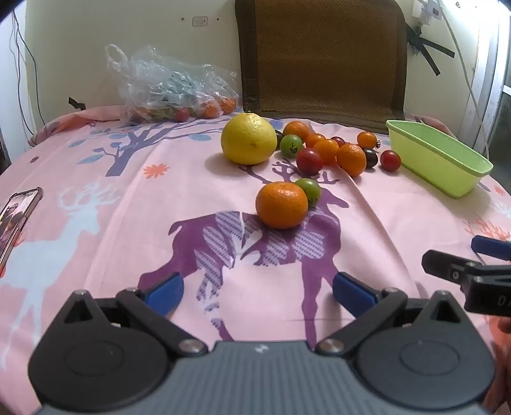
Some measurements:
check: width of the big yellow citrus < 5.4 inches? Answer: Yes.
Find the distance between the green tub and the camera. Give it in inches. Round it. Answer: About 9 inches.
